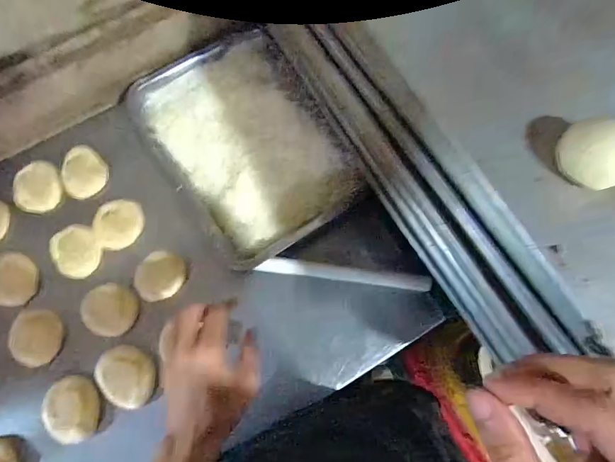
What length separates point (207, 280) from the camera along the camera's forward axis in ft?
1.955

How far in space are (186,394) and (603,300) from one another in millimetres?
357

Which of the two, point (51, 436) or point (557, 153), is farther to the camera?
point (51, 436)

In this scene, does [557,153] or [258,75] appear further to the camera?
[258,75]

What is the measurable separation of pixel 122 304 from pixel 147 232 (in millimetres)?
111

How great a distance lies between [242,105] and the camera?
2.081ft

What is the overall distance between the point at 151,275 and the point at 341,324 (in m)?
0.280

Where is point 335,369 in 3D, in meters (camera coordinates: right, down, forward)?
(0.039, 0.194, 0.577)

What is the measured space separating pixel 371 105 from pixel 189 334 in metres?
0.287

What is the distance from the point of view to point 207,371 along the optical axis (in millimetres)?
393

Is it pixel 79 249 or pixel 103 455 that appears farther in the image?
pixel 79 249

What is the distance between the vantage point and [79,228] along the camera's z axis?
23.81 inches

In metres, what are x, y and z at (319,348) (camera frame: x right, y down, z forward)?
(0.017, 0.167, 0.582)

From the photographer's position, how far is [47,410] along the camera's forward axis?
53.8 centimetres

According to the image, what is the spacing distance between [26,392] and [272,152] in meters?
0.472

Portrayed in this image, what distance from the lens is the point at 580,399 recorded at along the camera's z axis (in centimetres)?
17.8

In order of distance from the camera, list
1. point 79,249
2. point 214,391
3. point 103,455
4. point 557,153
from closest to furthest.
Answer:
1. point 557,153
2. point 214,391
3. point 103,455
4. point 79,249

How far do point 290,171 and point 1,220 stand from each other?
0.435 meters

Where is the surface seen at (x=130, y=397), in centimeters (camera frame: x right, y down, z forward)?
(-23.6, 22.3, 54.9)

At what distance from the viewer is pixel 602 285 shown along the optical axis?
0.304 m

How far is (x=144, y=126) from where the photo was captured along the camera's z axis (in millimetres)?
649

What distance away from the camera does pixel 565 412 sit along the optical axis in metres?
0.178

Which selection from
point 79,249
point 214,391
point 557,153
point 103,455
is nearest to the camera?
point 557,153
